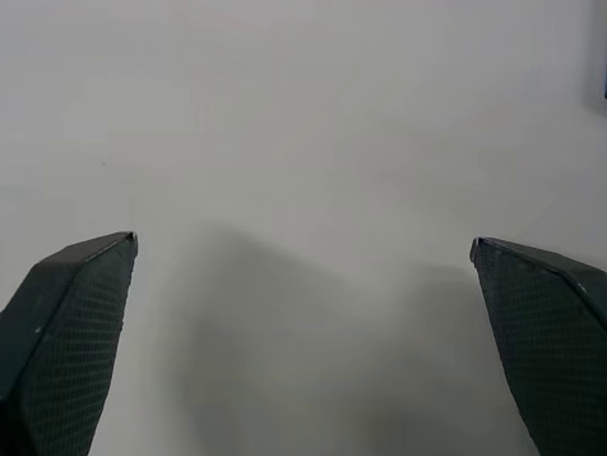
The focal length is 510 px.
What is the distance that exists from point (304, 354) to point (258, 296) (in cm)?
1.8

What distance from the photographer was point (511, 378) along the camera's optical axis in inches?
3.32

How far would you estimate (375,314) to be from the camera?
4.39 inches

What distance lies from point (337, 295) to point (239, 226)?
3.2cm

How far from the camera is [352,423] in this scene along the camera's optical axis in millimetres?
97

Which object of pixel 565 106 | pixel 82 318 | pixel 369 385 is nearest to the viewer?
pixel 82 318

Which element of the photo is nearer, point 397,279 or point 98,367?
point 98,367

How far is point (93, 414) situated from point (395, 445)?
5.3 cm

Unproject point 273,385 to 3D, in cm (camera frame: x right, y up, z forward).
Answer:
(-0.6, -3.2, 10.4)

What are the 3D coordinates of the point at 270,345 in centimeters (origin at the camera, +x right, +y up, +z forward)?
(-0.7, -2.6, 11.0)

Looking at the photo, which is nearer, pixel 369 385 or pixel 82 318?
pixel 82 318

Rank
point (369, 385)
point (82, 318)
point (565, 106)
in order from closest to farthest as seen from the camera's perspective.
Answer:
point (82, 318)
point (369, 385)
point (565, 106)

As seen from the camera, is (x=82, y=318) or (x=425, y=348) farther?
(x=425, y=348)

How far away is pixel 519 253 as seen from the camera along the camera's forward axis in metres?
0.09

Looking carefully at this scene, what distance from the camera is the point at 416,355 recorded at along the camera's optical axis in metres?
0.10

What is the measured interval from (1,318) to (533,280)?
77mm

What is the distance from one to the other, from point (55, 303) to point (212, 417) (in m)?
0.05

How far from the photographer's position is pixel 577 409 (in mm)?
69

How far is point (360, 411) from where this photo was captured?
0.10 metres

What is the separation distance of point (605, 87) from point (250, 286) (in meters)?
0.12

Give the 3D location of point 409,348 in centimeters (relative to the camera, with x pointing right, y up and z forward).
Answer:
(2.1, -2.4, 10.4)

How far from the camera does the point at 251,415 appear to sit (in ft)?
0.33

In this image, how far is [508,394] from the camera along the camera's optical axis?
93mm
